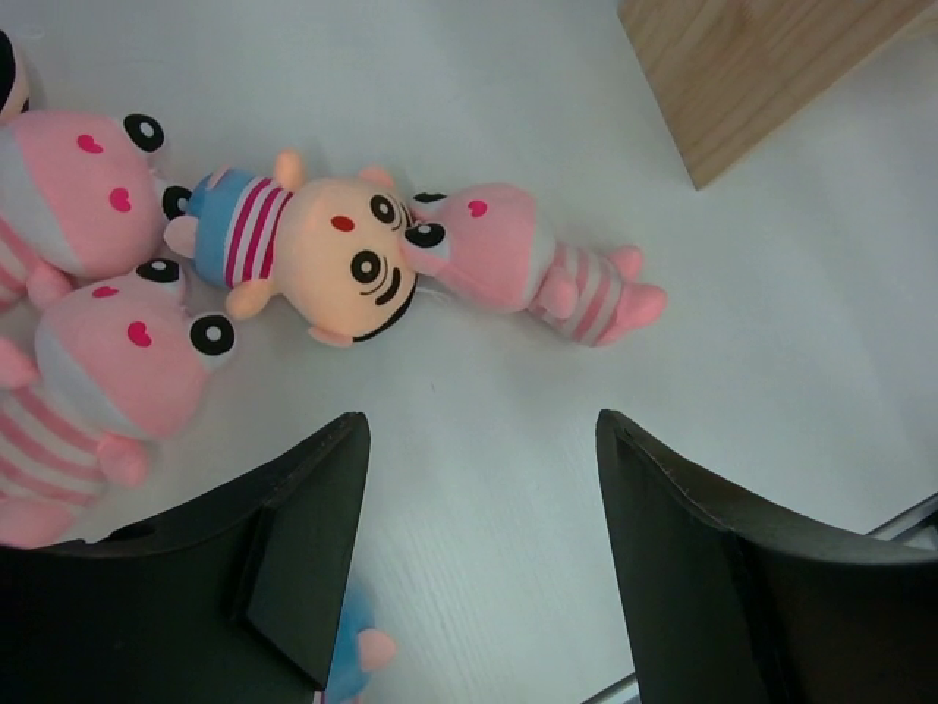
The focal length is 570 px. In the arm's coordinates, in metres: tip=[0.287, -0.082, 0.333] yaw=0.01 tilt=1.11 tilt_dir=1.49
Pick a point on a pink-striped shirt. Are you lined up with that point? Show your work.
Pink-striped shirt: pixel (47, 446)
Going straight down, the gripper lands at: (412, 468)
Offset right in the image: about -0.230 m
Offset up in the image: about 0.008 m
Image right, in the arm's axes = (cos(yaw), sin(yaw)) = (cos(0.01), sin(0.01)) = (1.000, 0.010)
Image up, in the arm's axes = (-sin(yaw), cos(yaw)) = (-0.010, 1.000)
Move = offset right * image right + offset up * image up = -0.230 * (1.000, 0.010) + 0.008 * (-0.010, 1.000) = (-0.230, 0.006) m
New position = tip + move = (0.287, -0.082) + (-0.230, 0.006) = (0.057, -0.076) m
Distance to move = sqrt((-0.230)^2 + 0.006^2) = 0.230 m
Lined up (within 0.02 m)? 0.230 >= 0.02, so no
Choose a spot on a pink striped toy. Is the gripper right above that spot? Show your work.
Pink striped toy: pixel (85, 206)
Going straight down, the gripper lands at: (412, 468)
Offset right in the image: about -0.225 m
Offset up in the image: about 0.166 m
Image right, in the arm's axes = (cos(yaw), sin(yaw)) = (cos(0.01), sin(0.01)) = (1.000, 0.010)
Image up, in the arm's axes = (-sin(yaw), cos(yaw)) = (-0.010, 1.000)
Move = offset right * image right + offset up * image up = -0.225 * (1.000, 0.010) + 0.166 * (-0.010, 1.000) = (-0.227, 0.164) m
New position = tip + move = (0.287, -0.082) + (-0.227, 0.164) = (0.060, 0.082) m
Distance to move = sqrt((-0.227)^2 + 0.164^2) = 0.280 m
Lined up (within 0.02 m)? 0.280 >= 0.02, so no
